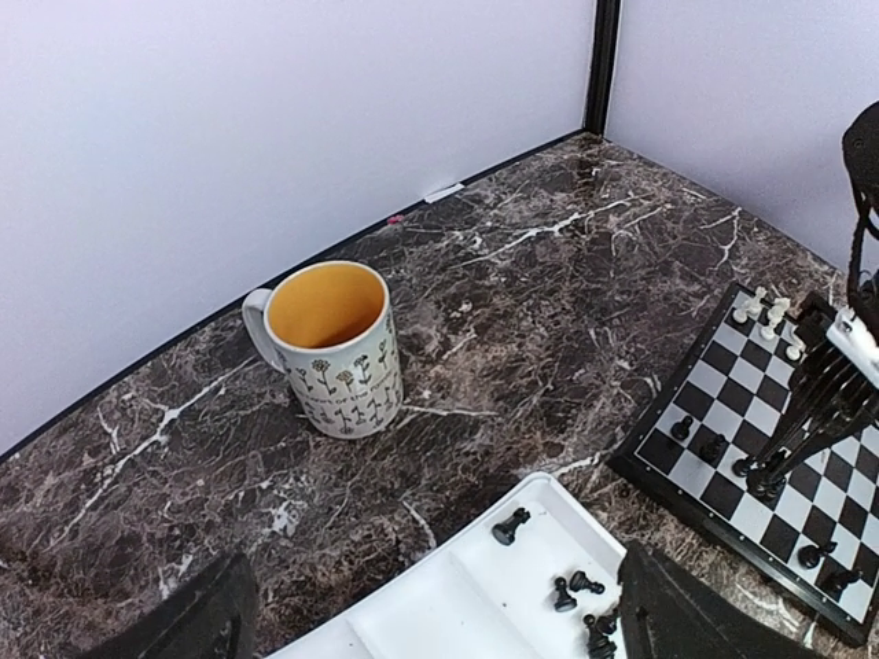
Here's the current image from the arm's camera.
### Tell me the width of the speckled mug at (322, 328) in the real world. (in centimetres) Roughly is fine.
Approximately 8 cm.

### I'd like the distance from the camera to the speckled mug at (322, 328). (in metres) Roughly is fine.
Somewhere near 0.37 m.

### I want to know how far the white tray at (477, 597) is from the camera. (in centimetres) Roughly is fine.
28 cm or so.

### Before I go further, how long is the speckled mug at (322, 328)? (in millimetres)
Somewhere around 139 mm.

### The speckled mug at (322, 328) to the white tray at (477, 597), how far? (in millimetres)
The distance is about 232 mm.

